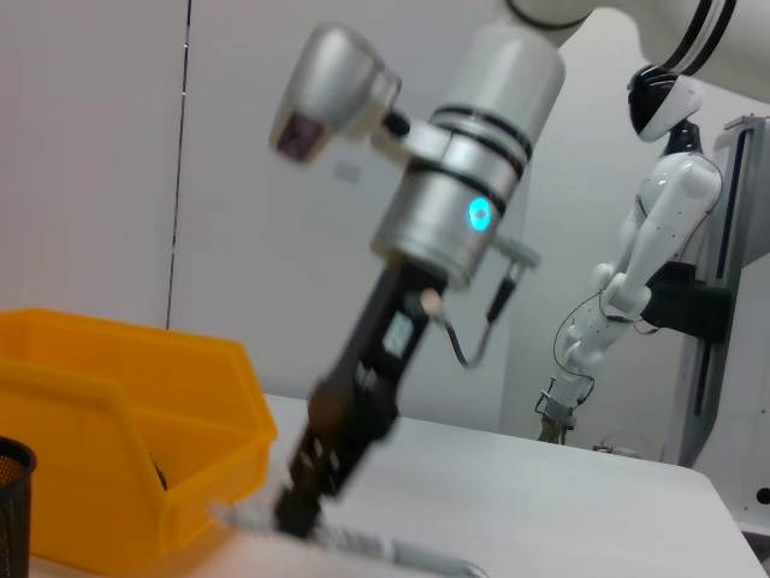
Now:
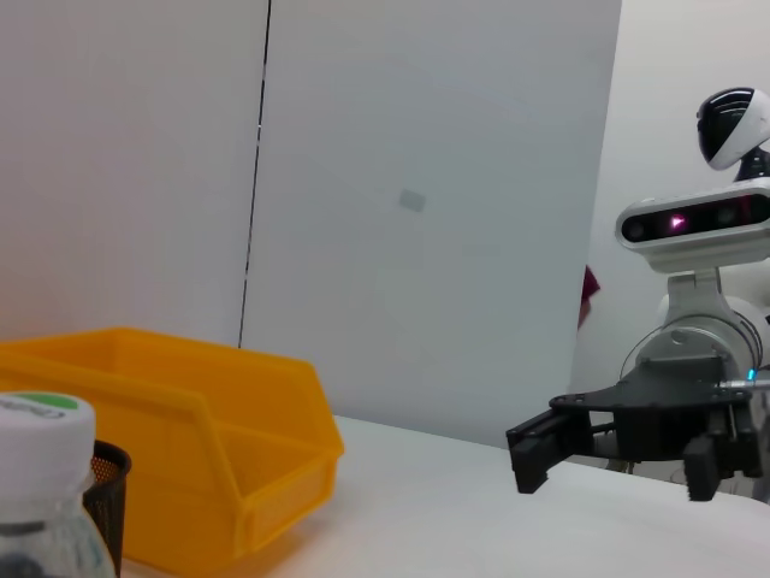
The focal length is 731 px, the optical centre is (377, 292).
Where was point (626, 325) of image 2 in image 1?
[559, 296]
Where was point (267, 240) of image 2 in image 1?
[195, 213]
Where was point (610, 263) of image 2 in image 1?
[550, 233]
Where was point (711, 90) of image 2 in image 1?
[641, 65]
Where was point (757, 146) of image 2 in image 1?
[685, 118]
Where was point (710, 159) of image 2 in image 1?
[640, 131]
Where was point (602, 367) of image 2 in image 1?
[536, 338]
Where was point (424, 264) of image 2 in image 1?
[359, 238]
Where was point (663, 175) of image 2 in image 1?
[595, 147]
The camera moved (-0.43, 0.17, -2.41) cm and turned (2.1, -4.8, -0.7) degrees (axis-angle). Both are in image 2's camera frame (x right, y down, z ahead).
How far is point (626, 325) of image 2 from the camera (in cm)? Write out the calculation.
Same point in image 1: (559, 296)
Lens distortion: small
With the camera's turn undone = (559, 296) rotated by (-2.1, 4.8, 0.7) degrees = (626, 326)
Shift in y = 326 - 325 = 1 px, too small to triangulate
Depth ~ 225.2 cm
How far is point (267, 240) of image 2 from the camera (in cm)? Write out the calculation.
Same point in image 1: (195, 213)
Lens distortion: small
With the camera's turn undone = (195, 213) rotated by (-2.1, 4.8, 0.7) degrees = (260, 239)
Shift in x = 260 - 267 = -7 px, too small to triangulate
Depth ~ 88.6 cm
